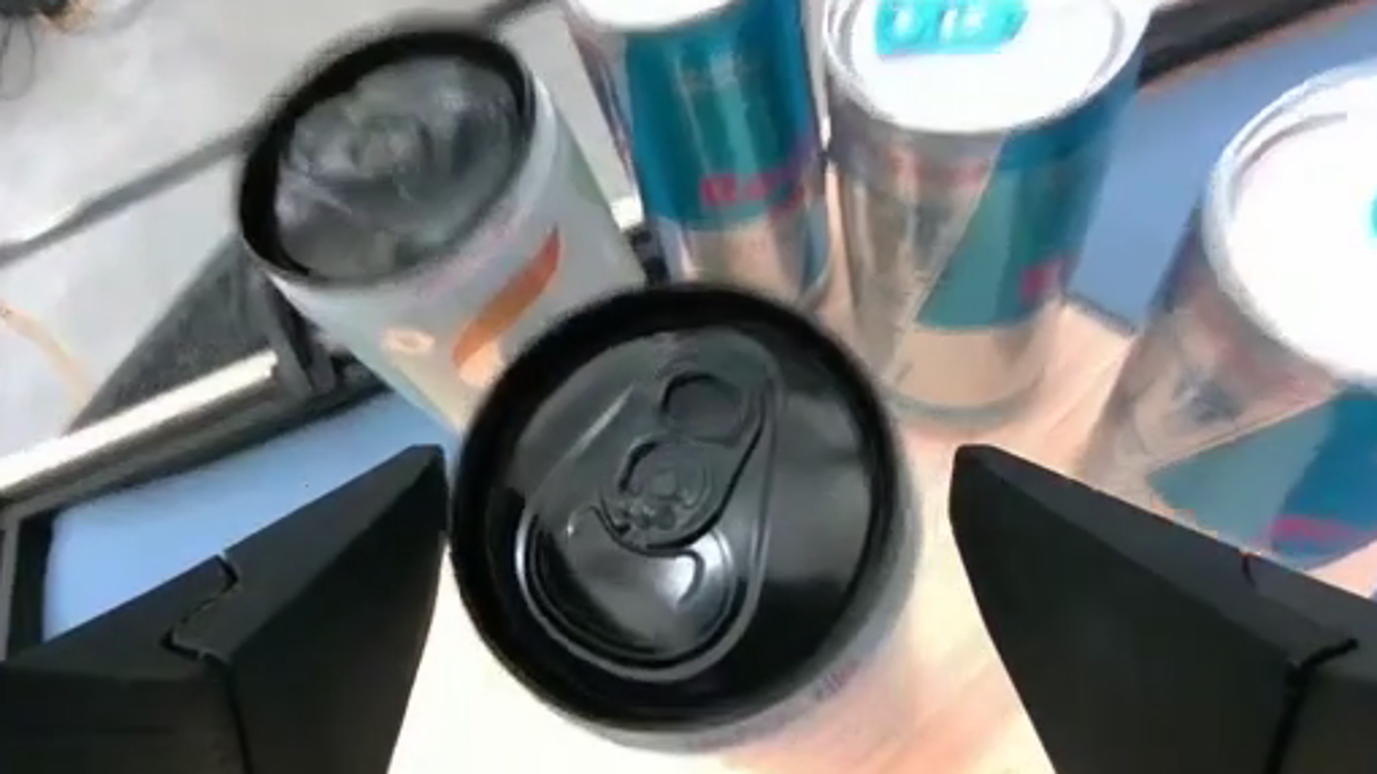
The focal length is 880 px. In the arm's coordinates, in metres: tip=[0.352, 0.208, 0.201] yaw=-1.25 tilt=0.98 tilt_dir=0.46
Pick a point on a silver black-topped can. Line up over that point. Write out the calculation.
Silver black-topped can: pixel (677, 488)
Spot straight below the gripper: (700, 486)
Error right in the image ≈ -0.002 m
Error up in the image ≈ 0.001 m
Image right, in the arm's axes = (cos(yaw), sin(yaw)) = (cos(-1.25), sin(-1.25)) = (0.315, -0.949)
Image up, in the arm's axes = (-sin(yaw), cos(yaw)) = (0.949, 0.315)
Move = error right × image right + error up × image up = -0.002 × (0.315, -0.949) + 0.001 × (0.949, 0.315) = (0.000, 0.002) m
New position = tip + move = (0.352, 0.208) + (0.000, 0.002) = (0.352, 0.210) m
Length of the move = √(0.000² + 0.002²) = 0.002 m
Lined up to begin with (within 0.02 m)? 0.002 < 0.02, so yes
